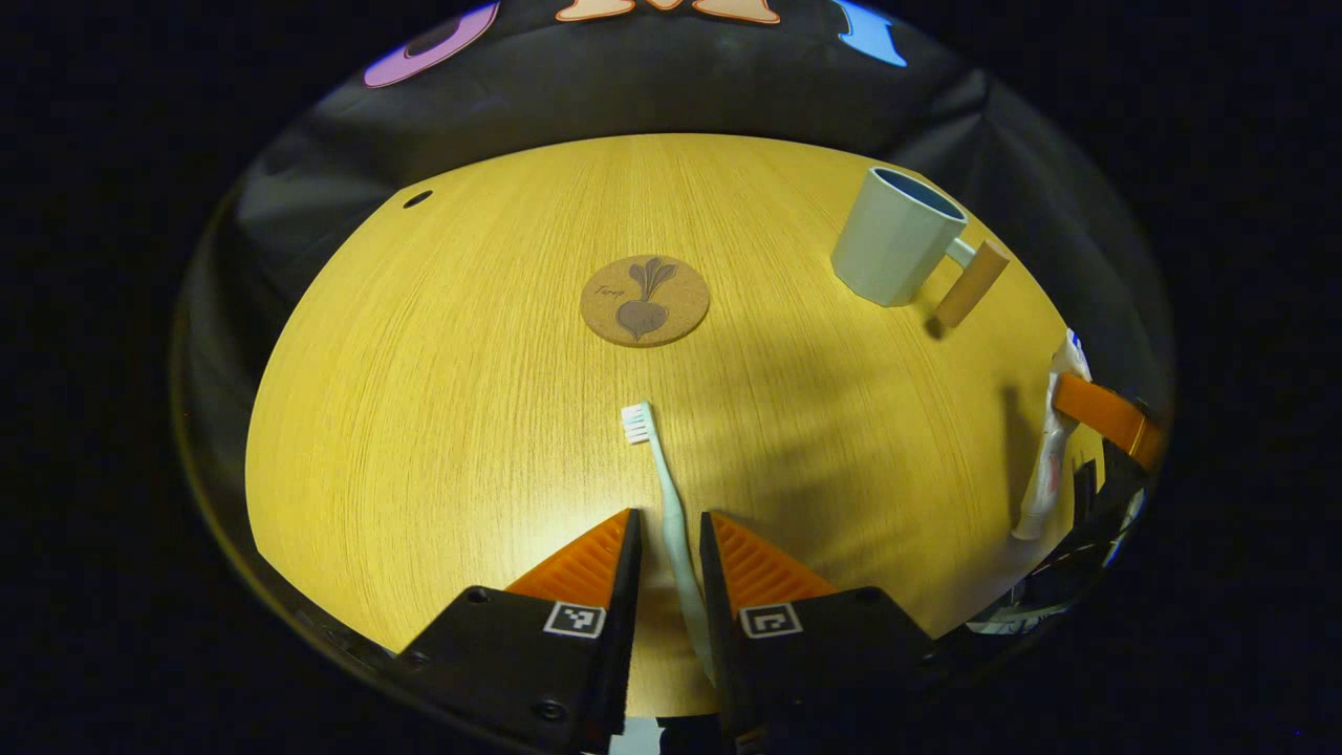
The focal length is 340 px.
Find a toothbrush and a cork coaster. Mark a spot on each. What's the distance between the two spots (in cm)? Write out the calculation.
Toothbrush: pixel (635, 415), depth: about 16.6 cm
Cork coaster: pixel (645, 295), depth: about 21.3 cm
Offset in the image plane: about 8.5 cm
Depth offset = 21.3 - 16.6 = 4.7 cm
Total distance = sqrt(offset in the image plane^2 + depth offset^2) = sqrt(8.5^2 + 4.7^2) = 9.7 cm
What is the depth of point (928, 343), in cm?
20.2
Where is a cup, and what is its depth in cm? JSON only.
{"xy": [906, 223], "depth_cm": 14.1}
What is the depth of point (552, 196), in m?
0.289
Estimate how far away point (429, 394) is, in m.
0.175
